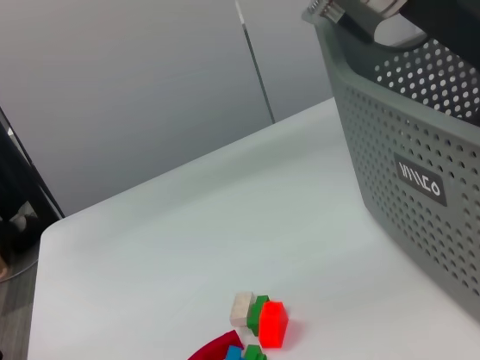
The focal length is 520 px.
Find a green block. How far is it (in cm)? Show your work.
Pixel: (253, 319)
Endpoints: (251, 330), (262, 295)
Apparent size = sqrt((262 - 251)^2 + (330 - 295)^2) = 37 px
True size ≈ 3.1 cm
Distance = focal length * true size / apparent size = 520 * 3.1 / 37 = 43.6 cm
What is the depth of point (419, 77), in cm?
49.4
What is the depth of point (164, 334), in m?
0.46
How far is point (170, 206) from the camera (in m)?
0.67
